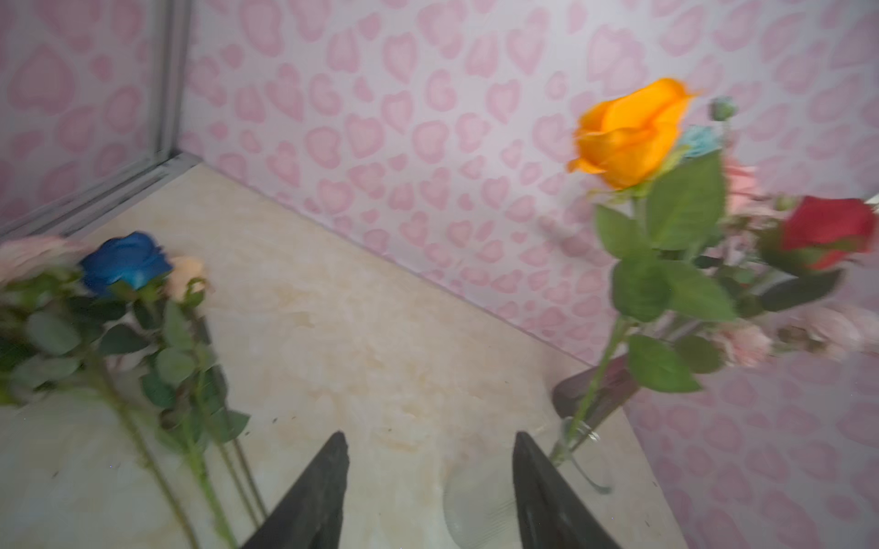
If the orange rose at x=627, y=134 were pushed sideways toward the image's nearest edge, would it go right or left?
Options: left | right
right
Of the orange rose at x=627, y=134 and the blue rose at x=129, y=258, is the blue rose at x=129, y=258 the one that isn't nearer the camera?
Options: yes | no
yes
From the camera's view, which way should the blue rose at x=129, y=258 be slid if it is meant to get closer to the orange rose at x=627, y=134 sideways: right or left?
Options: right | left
right
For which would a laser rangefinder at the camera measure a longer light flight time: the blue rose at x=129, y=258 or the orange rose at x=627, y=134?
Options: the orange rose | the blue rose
the blue rose
